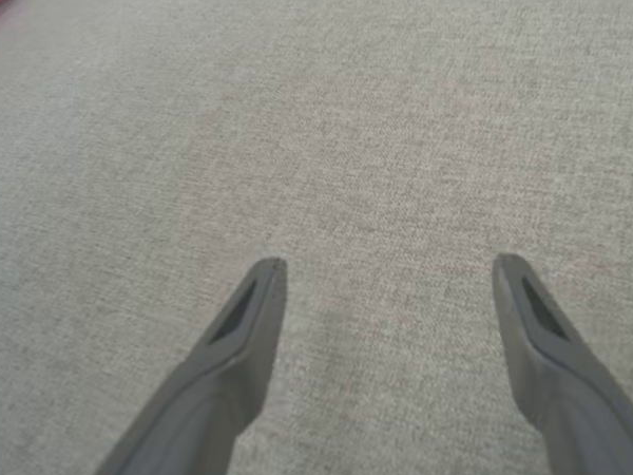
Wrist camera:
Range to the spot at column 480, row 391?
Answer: 0.108 meters
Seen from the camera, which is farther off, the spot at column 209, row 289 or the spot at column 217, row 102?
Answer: the spot at column 217, row 102
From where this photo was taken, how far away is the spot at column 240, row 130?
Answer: 0.195 meters
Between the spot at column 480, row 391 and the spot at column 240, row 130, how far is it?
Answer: 0.129 meters
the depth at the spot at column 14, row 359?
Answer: 0.176 meters
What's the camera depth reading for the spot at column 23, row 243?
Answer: 0.208 meters
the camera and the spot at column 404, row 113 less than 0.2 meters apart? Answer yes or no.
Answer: yes
